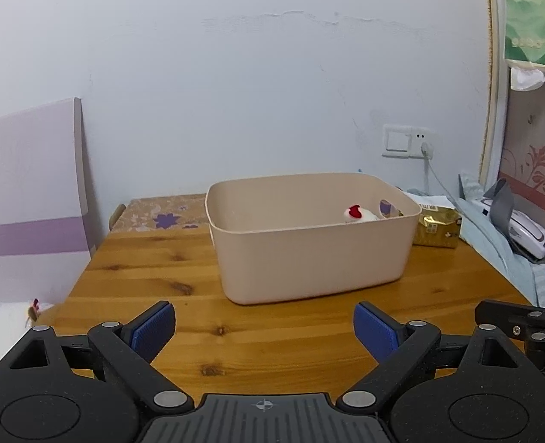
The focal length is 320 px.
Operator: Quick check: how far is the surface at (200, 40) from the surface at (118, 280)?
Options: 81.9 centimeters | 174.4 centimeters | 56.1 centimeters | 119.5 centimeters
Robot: 56.1 centimeters
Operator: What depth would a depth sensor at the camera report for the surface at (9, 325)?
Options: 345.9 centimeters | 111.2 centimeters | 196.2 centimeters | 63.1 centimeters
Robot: 63.1 centimeters
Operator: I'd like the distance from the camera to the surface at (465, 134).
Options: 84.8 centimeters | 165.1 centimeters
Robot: 84.8 centimeters
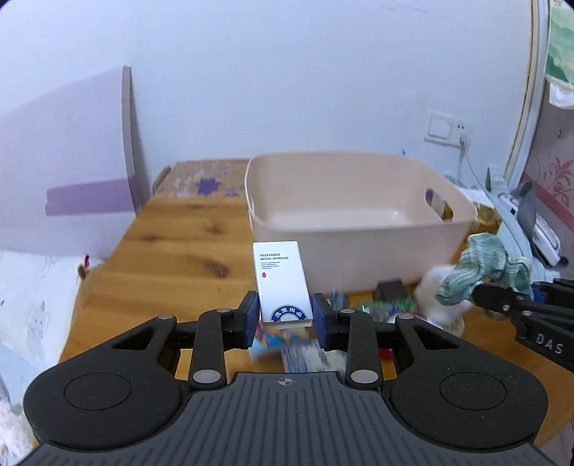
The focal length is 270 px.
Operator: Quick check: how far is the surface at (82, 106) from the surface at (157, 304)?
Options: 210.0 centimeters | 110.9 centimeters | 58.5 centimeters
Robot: 58.5 centimeters
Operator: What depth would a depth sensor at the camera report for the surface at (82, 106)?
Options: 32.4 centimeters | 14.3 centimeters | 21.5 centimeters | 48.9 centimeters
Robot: 48.9 centimeters
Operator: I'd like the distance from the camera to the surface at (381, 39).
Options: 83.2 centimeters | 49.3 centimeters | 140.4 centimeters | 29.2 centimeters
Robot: 49.3 centimeters
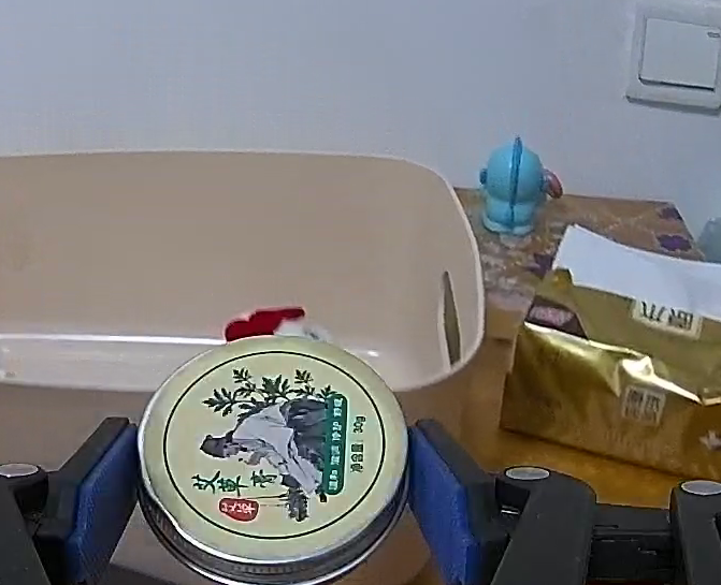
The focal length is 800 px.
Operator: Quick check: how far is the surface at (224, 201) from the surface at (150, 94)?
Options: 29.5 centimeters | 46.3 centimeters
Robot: 29.5 centimeters
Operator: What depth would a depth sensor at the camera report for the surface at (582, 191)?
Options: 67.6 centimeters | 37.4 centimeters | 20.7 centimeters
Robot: 67.6 centimeters
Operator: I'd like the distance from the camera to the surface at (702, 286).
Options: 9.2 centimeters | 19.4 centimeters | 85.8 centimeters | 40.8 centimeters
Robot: 40.8 centimeters
